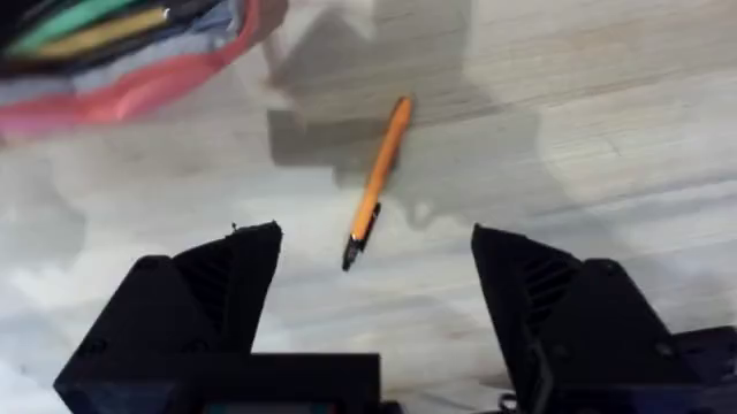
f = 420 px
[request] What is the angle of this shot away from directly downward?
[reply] 29°
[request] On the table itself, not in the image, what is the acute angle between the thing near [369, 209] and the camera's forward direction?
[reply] 18°
